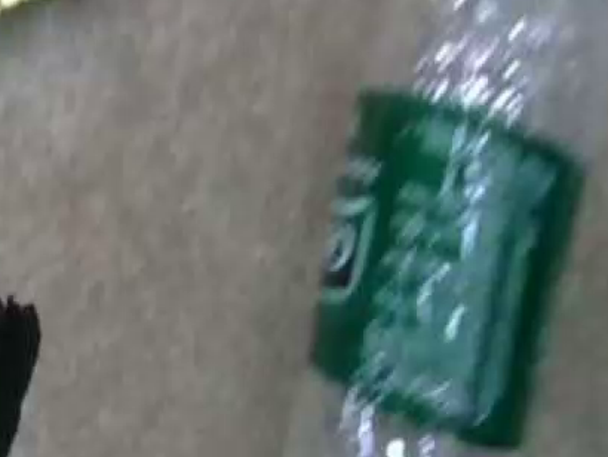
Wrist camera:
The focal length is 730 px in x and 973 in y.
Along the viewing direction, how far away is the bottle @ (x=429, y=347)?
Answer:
Approx. 16.5 centimeters.
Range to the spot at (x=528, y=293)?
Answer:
Approx. 16.7 centimeters.
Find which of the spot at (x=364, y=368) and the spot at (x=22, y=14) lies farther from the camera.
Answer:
The spot at (x=22, y=14).
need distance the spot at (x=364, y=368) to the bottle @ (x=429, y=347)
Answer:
Approx. 1.6 centimeters.
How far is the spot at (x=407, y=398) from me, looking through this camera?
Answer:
Approx. 16.6 centimeters.
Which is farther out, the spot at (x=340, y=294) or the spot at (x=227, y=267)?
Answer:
The spot at (x=227, y=267).
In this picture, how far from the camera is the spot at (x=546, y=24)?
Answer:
Approx. 17.5 centimeters.
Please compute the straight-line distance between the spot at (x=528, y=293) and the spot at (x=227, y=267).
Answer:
Approx. 9.8 centimeters.
